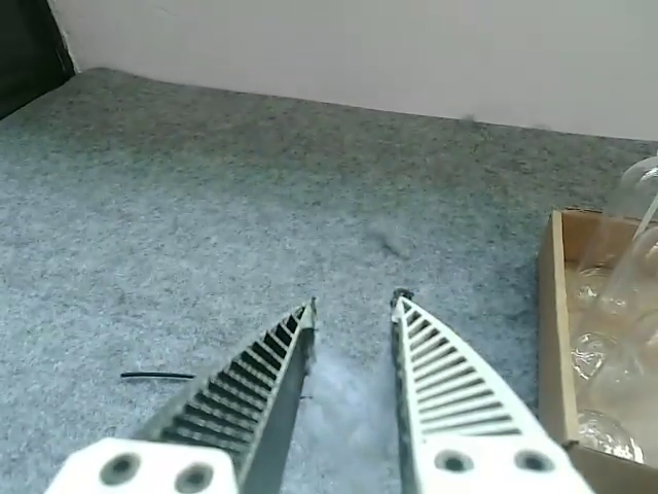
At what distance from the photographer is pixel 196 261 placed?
0.32 m

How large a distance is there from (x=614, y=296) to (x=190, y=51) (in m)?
0.44

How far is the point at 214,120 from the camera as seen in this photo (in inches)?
18.00

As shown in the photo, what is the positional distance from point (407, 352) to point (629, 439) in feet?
0.63

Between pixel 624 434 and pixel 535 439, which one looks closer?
pixel 535 439

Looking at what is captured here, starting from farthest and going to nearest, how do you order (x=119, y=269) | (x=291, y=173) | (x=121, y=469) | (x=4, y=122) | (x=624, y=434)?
1. (x=4, y=122)
2. (x=291, y=173)
3. (x=119, y=269)
4. (x=624, y=434)
5. (x=121, y=469)

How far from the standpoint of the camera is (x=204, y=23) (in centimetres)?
45.9

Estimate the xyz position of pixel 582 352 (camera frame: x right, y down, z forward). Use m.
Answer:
(0.143, 0.059, 0.263)

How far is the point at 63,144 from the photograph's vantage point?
1.422 ft

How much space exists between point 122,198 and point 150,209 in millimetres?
30

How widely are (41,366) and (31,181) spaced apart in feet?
0.65

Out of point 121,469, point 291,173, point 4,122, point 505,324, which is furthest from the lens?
point 4,122

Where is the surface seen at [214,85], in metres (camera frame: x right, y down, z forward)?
(-0.124, -0.174, 0.504)

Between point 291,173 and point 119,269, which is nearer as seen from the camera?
point 119,269

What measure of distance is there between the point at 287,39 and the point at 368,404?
0.35 metres

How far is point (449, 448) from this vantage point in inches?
3.01

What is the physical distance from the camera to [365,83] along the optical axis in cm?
45.0

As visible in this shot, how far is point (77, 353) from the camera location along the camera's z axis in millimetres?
275

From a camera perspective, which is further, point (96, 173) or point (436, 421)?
point (96, 173)

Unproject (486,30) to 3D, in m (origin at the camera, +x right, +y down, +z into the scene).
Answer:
(0.132, -0.180, 0.387)

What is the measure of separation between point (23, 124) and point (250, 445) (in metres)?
0.50

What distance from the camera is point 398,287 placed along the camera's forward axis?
0.30 m

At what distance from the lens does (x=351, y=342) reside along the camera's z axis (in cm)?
27.4
